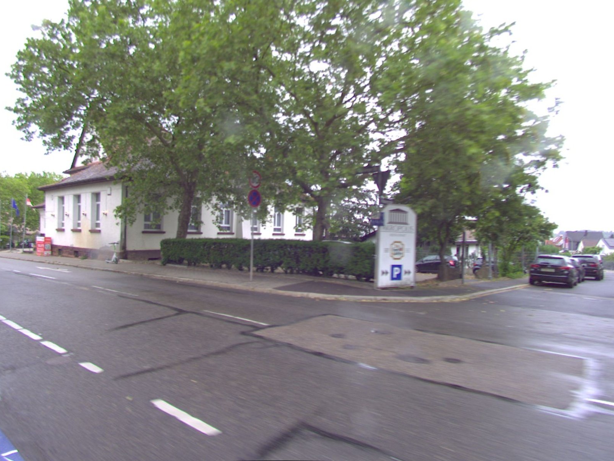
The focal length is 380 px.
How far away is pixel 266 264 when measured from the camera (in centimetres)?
1432

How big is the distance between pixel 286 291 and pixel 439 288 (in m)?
5.81

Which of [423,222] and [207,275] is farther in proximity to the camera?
[207,275]

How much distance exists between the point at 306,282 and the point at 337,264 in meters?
1.24

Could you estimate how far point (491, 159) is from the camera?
10464 mm

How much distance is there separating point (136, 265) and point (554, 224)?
22.5m

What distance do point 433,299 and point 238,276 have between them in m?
7.29

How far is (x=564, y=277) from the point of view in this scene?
1840 centimetres

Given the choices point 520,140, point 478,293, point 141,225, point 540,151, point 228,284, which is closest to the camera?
point 520,140

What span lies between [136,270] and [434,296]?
43.9ft

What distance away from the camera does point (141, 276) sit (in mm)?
15683

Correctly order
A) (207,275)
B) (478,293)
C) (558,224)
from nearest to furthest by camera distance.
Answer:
(478,293) < (207,275) < (558,224)

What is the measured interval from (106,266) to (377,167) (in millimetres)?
16596

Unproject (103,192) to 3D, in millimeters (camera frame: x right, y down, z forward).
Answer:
(-12933, -2317, 23464)

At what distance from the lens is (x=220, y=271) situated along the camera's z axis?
53.3 feet

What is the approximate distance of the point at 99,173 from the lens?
27.1 meters

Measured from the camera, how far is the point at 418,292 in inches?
469

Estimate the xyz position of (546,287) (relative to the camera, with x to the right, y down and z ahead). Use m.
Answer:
(11.28, 2.59, 18.88)

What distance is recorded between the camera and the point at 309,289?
11.2 meters

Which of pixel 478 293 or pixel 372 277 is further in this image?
pixel 478 293

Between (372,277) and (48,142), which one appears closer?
(372,277)

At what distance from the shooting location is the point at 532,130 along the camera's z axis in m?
9.31

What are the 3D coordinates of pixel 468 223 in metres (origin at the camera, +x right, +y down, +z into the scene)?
(6.32, -0.28, 15.47)
